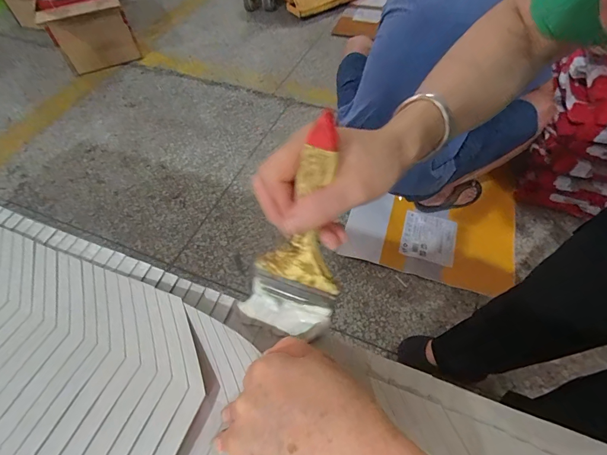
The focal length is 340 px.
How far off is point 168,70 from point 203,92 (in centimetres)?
38.3

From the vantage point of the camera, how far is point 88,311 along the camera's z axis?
0.32m

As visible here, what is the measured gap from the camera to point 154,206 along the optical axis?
1.37 meters

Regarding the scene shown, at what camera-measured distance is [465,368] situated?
867 millimetres

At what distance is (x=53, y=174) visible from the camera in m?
1.51

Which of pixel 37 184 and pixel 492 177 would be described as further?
pixel 37 184

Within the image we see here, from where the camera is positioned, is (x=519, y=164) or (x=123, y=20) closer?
(x=519, y=164)

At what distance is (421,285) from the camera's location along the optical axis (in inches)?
44.99

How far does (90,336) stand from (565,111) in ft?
4.55

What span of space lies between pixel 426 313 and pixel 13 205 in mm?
1624

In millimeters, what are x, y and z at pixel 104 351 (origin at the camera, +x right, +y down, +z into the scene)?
(-170, 106, 293)

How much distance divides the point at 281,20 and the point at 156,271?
7.959ft

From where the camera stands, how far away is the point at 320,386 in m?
0.19

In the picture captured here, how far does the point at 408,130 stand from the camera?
26.8cm

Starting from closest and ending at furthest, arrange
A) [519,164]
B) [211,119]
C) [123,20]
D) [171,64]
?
[519,164] < [211,119] < [123,20] < [171,64]

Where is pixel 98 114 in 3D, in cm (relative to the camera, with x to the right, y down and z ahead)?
(-104.3, -57.3, 175.1)

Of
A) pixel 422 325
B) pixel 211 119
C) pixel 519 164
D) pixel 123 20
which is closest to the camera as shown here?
pixel 422 325

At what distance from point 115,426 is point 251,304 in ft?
0.44

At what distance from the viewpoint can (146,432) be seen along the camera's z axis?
0.26m

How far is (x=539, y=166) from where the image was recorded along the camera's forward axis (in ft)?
4.10

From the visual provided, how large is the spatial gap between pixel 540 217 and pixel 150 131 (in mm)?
1699

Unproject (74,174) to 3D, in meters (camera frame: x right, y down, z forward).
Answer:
(-0.996, -0.231, 1.503)

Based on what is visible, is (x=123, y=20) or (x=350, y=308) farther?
(x=123, y=20)
